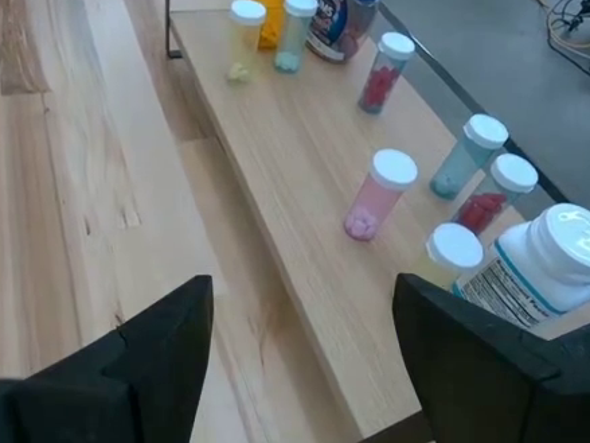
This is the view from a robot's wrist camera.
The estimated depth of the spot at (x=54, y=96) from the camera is 37.2 cm.
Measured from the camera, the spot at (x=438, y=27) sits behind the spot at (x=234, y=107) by 221.7 cm.
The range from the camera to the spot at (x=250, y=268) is 31.4 cm.
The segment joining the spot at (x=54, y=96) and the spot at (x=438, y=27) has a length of 262.9 cm.
